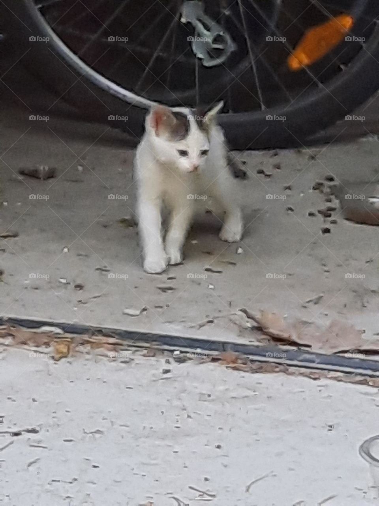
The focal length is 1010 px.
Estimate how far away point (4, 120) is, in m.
1.38
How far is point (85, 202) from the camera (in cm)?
116.9
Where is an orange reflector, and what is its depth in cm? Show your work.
Pixel: (319, 41)
Endpoints: (288, 66), (351, 16)
Size in the image = √((351 - 288)² + (66 - 16)²) = 80 px
True size ≈ 10.2 cm
Distance from the camera = focal length × true size / size in the image = 1010 × 10.2 / 80 = 128.8 cm
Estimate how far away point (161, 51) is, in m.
1.31
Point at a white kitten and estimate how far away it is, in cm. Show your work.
Pixel: (180, 180)
Endpoints: (162, 270), (189, 110)
Size in the image = √((189 - 162)² + (270 - 110)²) = 162 px
True size ≈ 16.5 cm
Distance from the camera = focal length × true size / size in the image = 1010 × 16.5 / 162 = 102.9 cm
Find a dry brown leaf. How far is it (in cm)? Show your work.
Pixel: (269, 323)
Endpoints: (242, 307), (290, 335)
Size in the image = √((290 - 242)² + (335 - 307)²) = 56 px
True size ≈ 5.4 cm
Distance from the camera = focal length × true size / size in the image = 1010 × 5.4 / 56 = 97.4 cm
